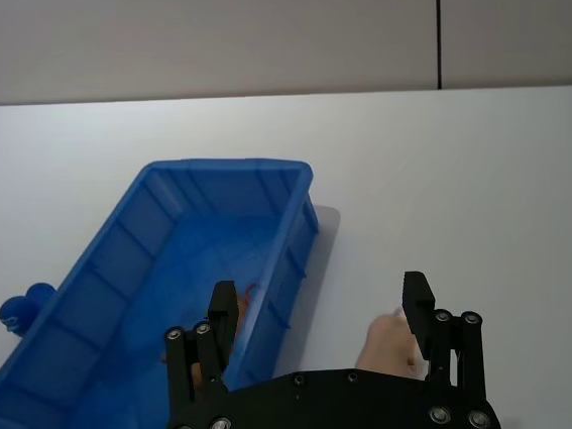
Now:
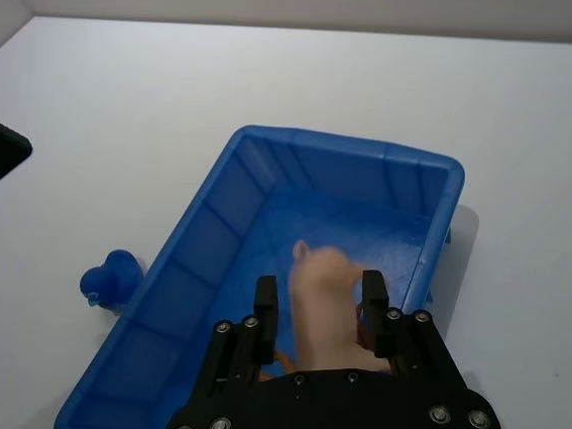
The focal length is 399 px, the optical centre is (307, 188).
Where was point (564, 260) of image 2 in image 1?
[399, 234]
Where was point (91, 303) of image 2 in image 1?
[9, 329]
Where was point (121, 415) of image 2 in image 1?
[37, 412]
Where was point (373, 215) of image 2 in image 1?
[261, 224]
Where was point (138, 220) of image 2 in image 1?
[60, 262]
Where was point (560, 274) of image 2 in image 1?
[396, 243]
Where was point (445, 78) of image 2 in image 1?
[316, 122]
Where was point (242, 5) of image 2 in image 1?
[156, 83]
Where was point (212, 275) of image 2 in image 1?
[126, 287]
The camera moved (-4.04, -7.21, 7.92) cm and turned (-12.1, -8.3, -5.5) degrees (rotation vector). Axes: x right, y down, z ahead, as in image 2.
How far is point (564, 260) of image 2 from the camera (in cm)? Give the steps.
Same point in image 1: (399, 234)
Lens distortion: small
With the camera's turn undone = (399, 234) rotated by (12.1, 8.3, 5.5) degrees = (461, 161)
Parallax in x = 461 - 564 = -103 px
Pixels from centre = 461 - 307 = 154 px
Depth = (focal length * move right - pixels from centre * move ahead) / parallax = (399 * (-4.04) - 154 * 7.92) / (-103) = (-1611.96 - 1219.68) / (-103) = -2831.64 / (-103) = 27.5 cm
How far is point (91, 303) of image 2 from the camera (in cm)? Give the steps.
Same point in image 1: (9, 329)
Lens distortion: small
With the camera's turn undone = (9, 329) rotated by (12.1, 8.3, 5.5) degrees = (94, 209)
Parallax in y = 209 - 303 = -94 px
Pixels from centre = 209 - 188 = 21 px
Depth = (focal length * move down - pixels from centre * move ahead) / parallax = (399 * (-7.21) - 21 * 7.92) / (-94) = (-2876.79 - 166.32) / (-94) = -3043.11 / (-94) = 32.4 cm
